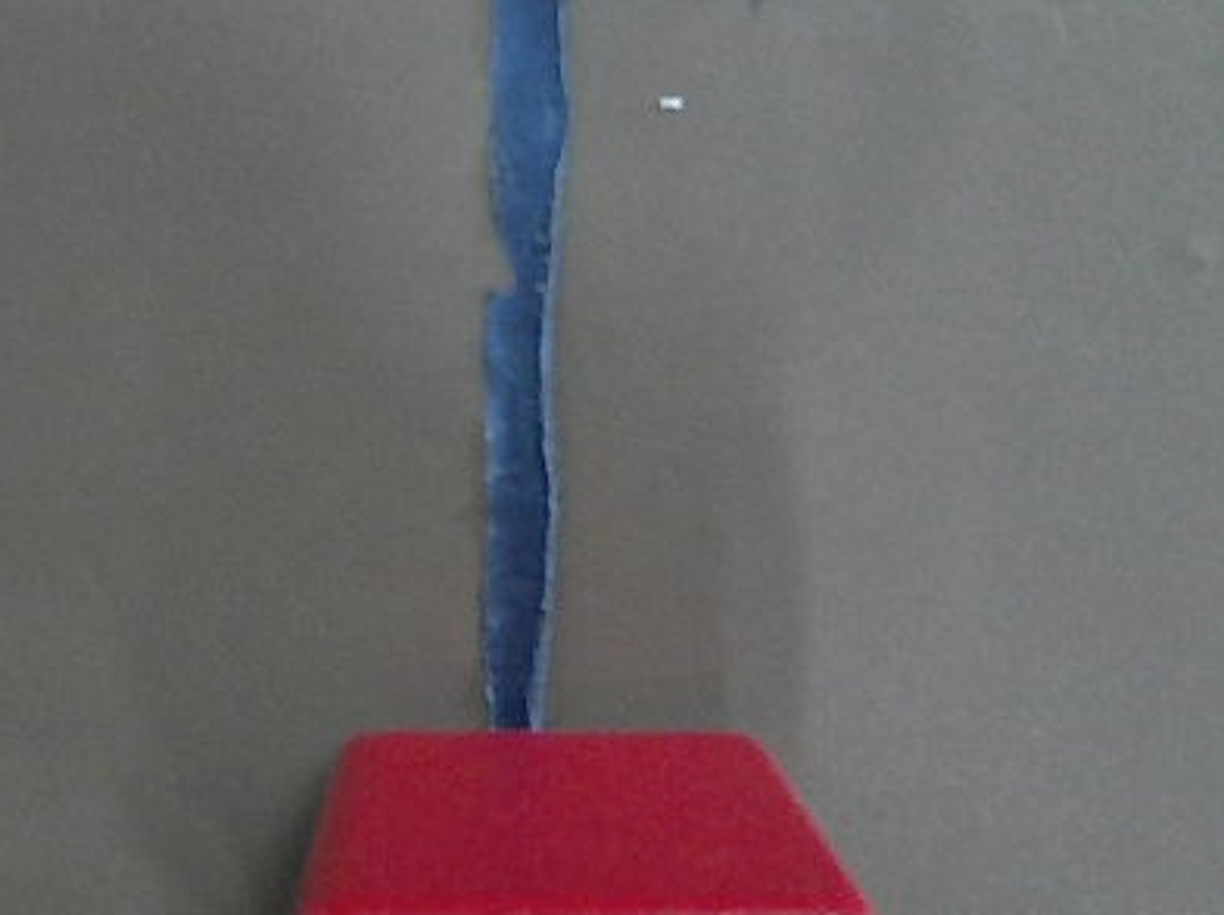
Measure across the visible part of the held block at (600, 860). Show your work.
Real size ≈ 5.0 cm
Edge pixels: (309, 860), (839, 860)
Size in pixels = 839 − 309 = 530 px
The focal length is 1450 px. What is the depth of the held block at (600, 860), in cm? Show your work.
Distance = focal length × real size ÷ size in pixels = 1450 × 5.0 ÷ 530 = 13.7 cm
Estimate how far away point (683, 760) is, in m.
0.159
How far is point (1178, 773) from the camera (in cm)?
17.8
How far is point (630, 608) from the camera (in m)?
0.178
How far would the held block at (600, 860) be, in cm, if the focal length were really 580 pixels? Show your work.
Distance = focal length × real size ÷ size in pixels = 580 × 5.0 ÷ 530 = 5.5 cm
